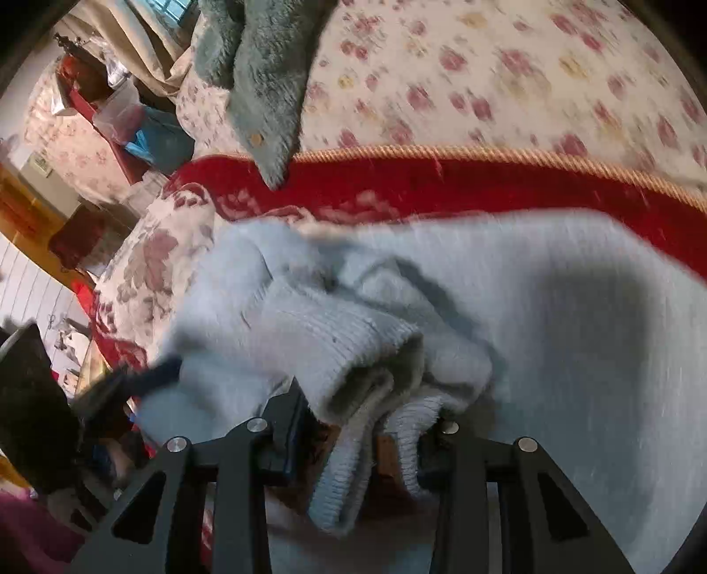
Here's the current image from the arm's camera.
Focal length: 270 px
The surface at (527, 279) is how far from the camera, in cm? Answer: 10.5 centimeters
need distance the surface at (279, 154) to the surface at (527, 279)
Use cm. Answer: 37.3 centimeters
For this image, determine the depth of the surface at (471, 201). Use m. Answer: 0.229 meters
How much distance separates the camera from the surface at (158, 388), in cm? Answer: 15.3 centimeters
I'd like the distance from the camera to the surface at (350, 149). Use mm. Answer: 301 millimeters
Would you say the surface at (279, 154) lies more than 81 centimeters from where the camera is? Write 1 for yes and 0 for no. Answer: 0
